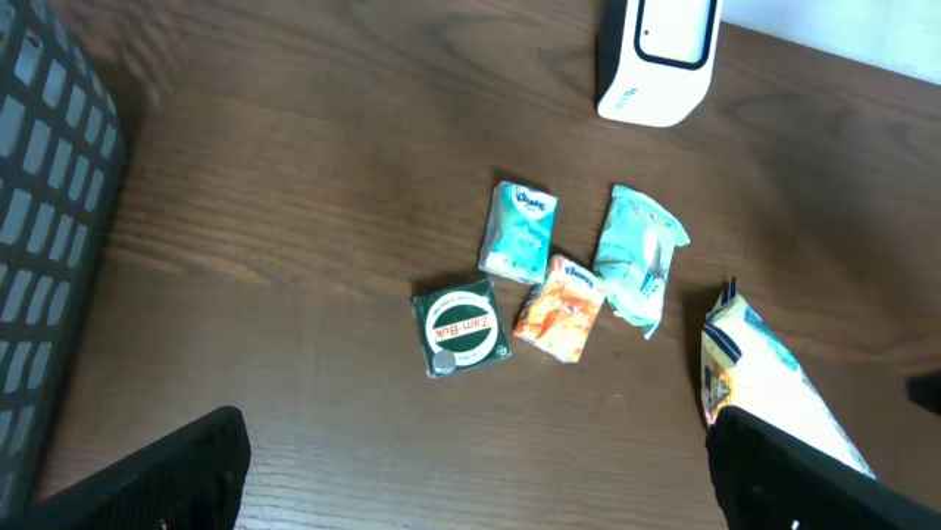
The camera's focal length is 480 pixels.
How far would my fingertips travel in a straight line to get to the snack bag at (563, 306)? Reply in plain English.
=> The distance separating the snack bag at (563, 306) from the fingertips is 28.9 centimetres.
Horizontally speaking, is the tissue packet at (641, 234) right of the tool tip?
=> yes
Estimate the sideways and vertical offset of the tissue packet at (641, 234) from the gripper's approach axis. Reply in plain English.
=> The in-plane displacement from the gripper axis to the tissue packet at (641, 234) amounts to 14.0 centimetres to the right and 8.0 centimetres down.
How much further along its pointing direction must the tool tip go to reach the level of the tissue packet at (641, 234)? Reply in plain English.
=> The gripper's remaining advance to be level with the tissue packet at (641, 234) is 30.1 centimetres.
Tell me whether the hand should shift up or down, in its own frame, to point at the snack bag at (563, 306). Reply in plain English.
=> In the gripper's frame, pointing straight at the snack bag at (563, 306) requires the gripper to move down.
